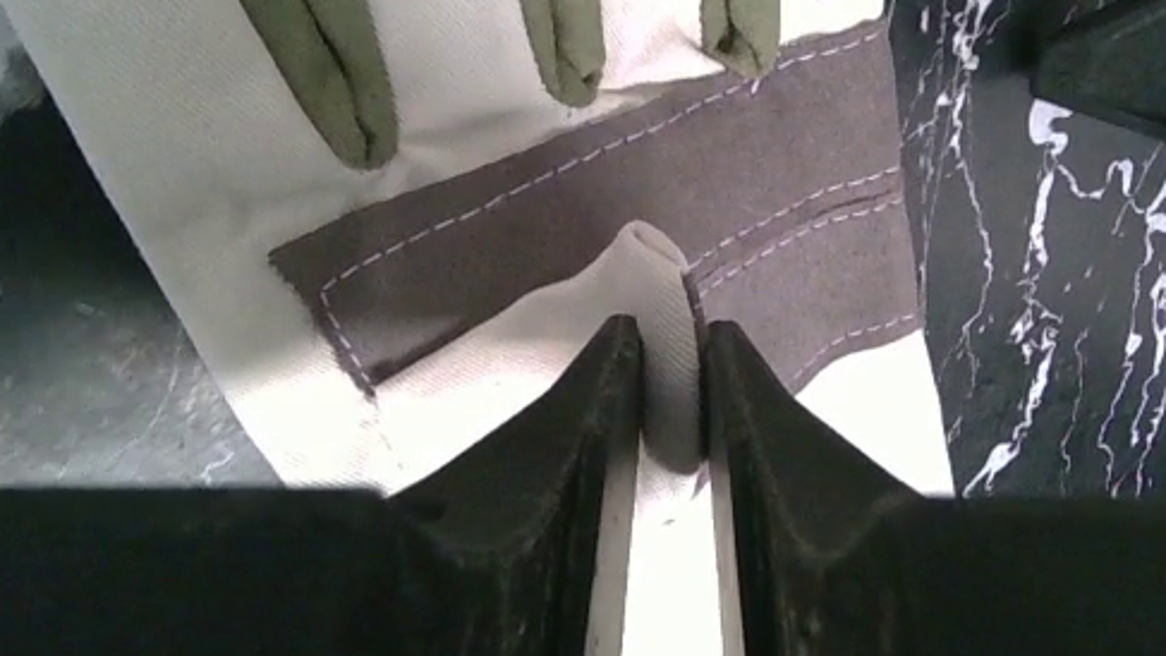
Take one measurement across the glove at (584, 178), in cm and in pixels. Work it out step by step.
Actual size ~ 13.9 cm
Edges: (127, 226), (896, 146)
Apparent size = sqrt((896 - 127)**2 + (226 - 146)**2) = 773 px
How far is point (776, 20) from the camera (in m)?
0.17
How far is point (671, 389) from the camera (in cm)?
14.0
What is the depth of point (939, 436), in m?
0.24
